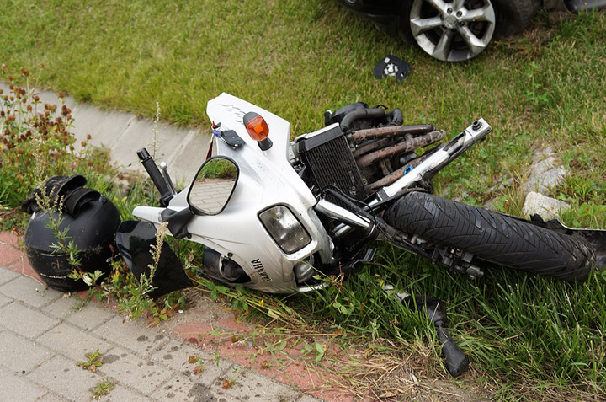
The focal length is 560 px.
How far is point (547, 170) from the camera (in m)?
3.859
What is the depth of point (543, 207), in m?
3.512
